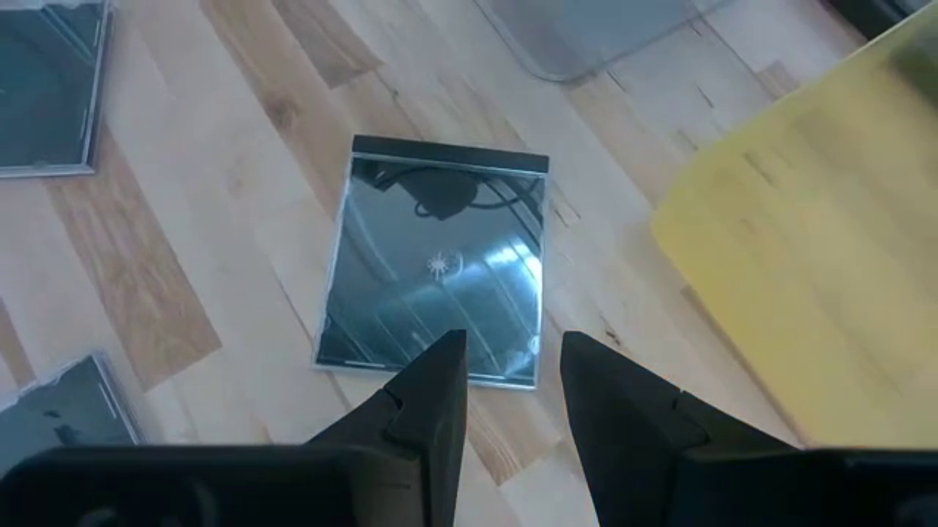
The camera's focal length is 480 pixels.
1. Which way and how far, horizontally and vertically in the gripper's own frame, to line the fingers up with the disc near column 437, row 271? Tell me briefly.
Move 3.0cm left and 4.7cm down.
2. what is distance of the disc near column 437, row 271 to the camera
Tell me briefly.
About 28.4cm.
